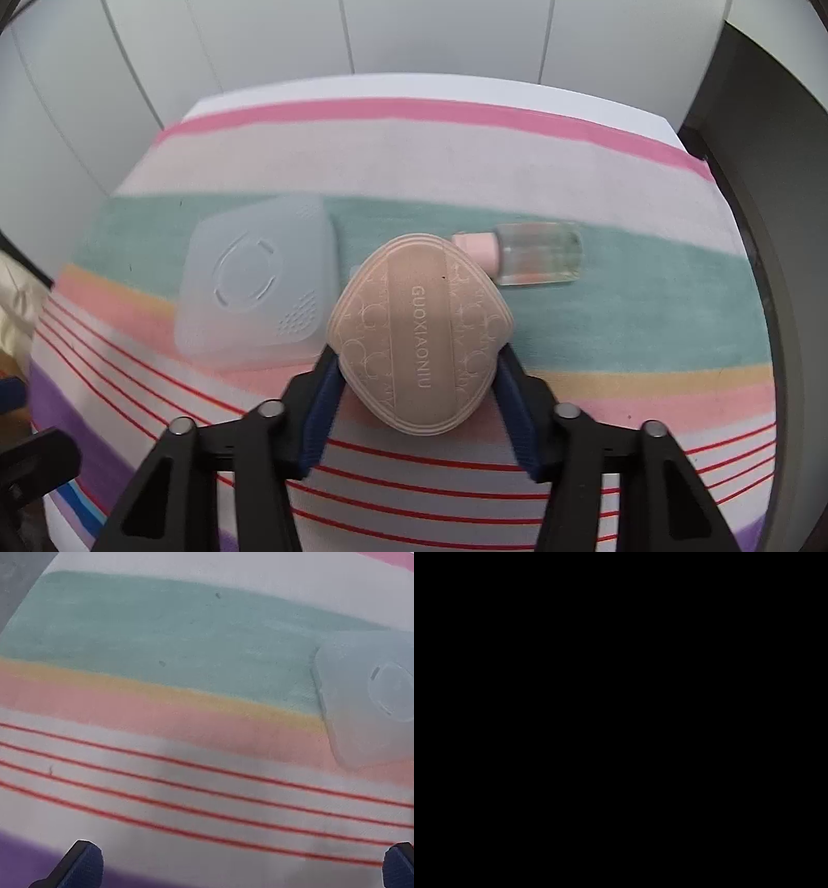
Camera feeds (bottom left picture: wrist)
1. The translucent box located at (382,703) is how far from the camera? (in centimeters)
16.8
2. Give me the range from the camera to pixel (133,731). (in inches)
7.4
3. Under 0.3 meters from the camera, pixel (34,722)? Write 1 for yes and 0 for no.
1
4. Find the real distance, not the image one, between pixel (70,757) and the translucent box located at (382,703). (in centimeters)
17.8
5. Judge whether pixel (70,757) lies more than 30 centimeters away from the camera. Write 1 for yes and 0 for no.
0
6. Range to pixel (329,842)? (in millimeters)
165
